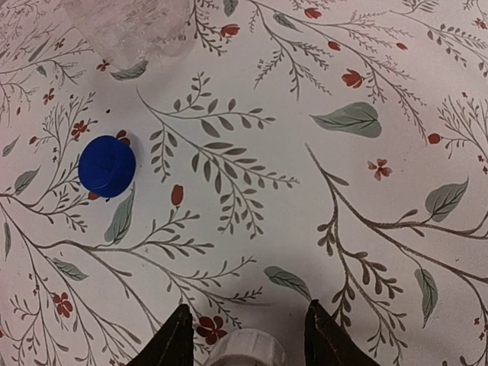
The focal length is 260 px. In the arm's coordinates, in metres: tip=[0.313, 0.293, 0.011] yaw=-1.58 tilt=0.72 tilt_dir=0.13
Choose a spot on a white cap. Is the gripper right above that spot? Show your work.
White cap: pixel (245, 347)
Where the gripper would land: (250, 311)
Gap right in the picture ≈ -0.001 m
Gap up in the picture ≈ -0.014 m
Picture right, in the arm's axes = (cos(yaw), sin(yaw)) = (cos(-1.58), sin(-1.58)) = (-0.009, -1.000)
Picture up, in the arm's axes = (-sin(yaw), cos(yaw)) = (1.000, -0.009)
Move = gap right · picture right + gap up · picture up = -0.001 · (-0.009, -1.000) + (-0.014) · (1.000, -0.009) = (-0.014, 0.001) m
New position = tip + move = (0.313, 0.293) + (-0.014, 0.001) = (0.299, 0.294) m
Distance to move = √((-0.014)² + 0.001²) = 0.014 m
Lined up (within 0.02 m)? 0.014 < 0.02, so yes
